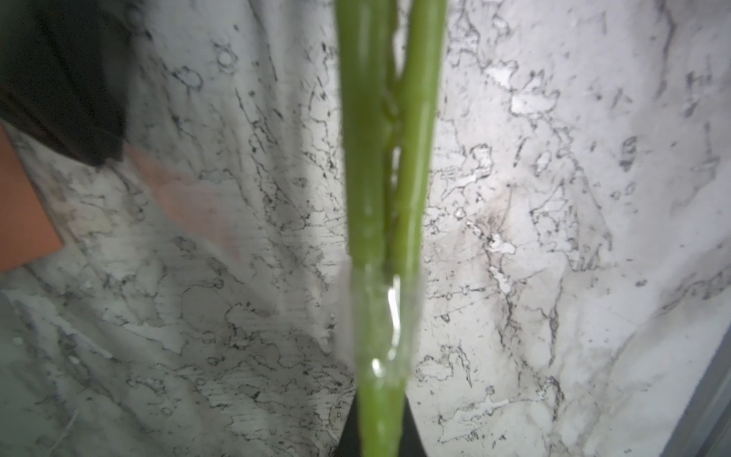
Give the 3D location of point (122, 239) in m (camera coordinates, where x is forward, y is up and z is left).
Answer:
(0.098, -0.002, 0.097)

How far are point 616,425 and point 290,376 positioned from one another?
7.05 inches

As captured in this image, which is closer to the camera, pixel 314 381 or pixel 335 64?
pixel 335 64

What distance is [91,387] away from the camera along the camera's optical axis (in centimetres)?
12.5

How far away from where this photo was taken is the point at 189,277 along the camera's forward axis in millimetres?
105

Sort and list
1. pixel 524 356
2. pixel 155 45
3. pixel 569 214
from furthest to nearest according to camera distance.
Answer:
pixel 524 356 > pixel 569 214 > pixel 155 45

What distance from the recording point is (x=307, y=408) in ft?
0.43

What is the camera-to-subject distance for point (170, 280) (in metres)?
0.10

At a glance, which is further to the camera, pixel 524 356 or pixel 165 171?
pixel 524 356

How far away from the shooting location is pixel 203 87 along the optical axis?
0.08m

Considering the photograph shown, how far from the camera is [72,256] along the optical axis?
0.329 feet

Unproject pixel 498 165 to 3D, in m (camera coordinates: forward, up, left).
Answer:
(0.091, 0.022, -0.044)

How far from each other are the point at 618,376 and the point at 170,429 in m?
0.23

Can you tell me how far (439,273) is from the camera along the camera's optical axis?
106 mm

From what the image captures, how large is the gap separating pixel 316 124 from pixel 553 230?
0.315 ft

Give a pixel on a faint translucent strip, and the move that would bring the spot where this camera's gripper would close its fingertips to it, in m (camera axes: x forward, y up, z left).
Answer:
(186, 198), offset (-0.002, 0.062, 0.069)

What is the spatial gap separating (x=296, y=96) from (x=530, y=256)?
10.4cm

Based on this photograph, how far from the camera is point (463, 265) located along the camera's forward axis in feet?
0.34
